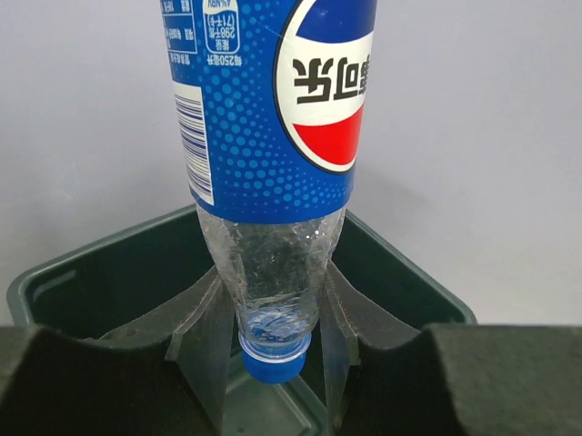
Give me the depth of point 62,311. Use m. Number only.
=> 0.308
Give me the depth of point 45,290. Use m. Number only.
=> 0.290
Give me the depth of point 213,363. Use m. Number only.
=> 0.103
